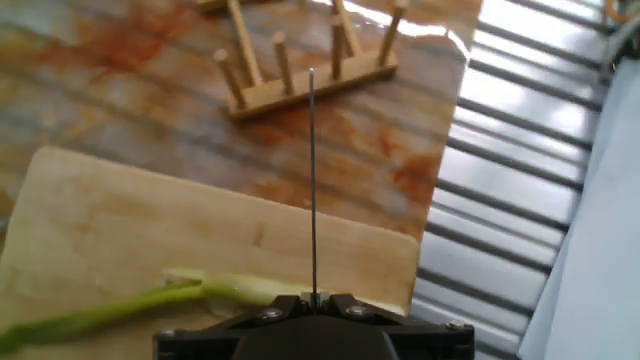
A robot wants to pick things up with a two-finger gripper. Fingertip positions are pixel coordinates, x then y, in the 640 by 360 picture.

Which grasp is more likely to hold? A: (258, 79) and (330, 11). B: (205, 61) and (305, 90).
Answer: B

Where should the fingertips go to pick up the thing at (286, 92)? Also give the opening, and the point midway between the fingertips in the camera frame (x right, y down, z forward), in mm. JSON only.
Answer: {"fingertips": [[217, 94], [303, 50]], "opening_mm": 77, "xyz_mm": [-49, -82, 360]}

